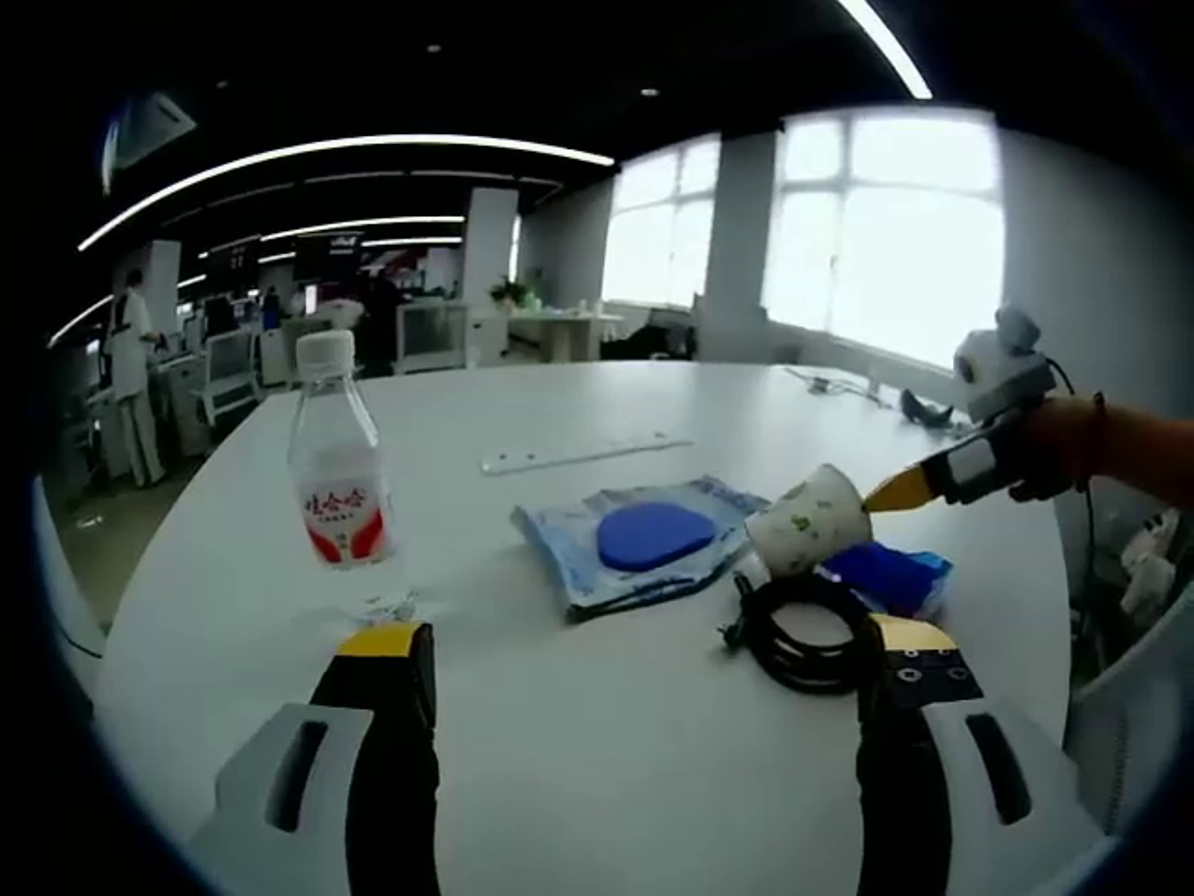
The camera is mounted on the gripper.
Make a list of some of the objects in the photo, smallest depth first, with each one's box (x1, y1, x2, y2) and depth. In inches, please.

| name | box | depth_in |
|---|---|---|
| clear plastic bottle | [289, 330, 409, 616] | 5.9 |
| black coiled cable | [722, 573, 881, 694] | 7.8 |
| blue wet wipes package | [821, 541, 953, 618] | 9.6 |
| blue wet wipes package | [513, 476, 767, 622] | 11.9 |
| white power strip | [481, 431, 694, 476] | 17.7 |
| office chair | [394, 301, 470, 375] | 76.6 |
| green potted plant | [489, 278, 530, 310] | 125.9 |

